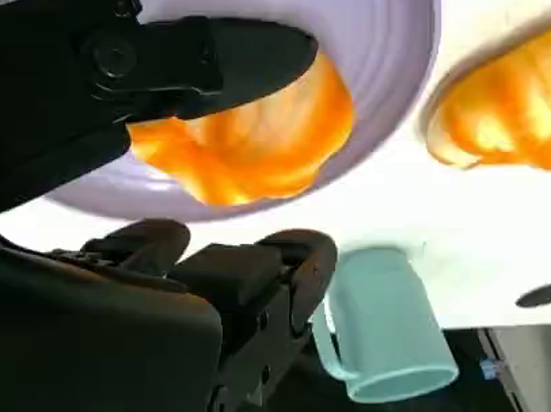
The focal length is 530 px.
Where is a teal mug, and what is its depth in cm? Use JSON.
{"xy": [396, 357], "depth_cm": 35.3}
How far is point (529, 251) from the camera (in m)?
0.45
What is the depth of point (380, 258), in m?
0.40
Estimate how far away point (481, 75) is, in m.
0.26
